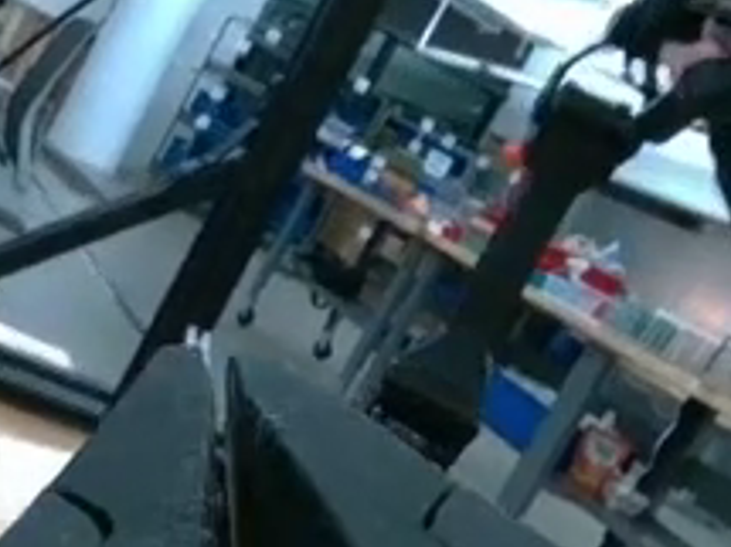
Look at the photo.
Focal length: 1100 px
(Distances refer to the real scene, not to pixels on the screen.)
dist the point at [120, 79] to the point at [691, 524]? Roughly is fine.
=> Around 2.5m
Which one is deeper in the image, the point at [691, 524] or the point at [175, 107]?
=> The point at [175, 107]
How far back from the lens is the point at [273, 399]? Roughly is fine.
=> Around 0.1m
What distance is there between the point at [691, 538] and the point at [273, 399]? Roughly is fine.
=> Around 3.8m
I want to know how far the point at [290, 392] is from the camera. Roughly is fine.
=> Around 0.1m
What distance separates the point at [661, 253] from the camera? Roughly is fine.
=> Around 4.4m
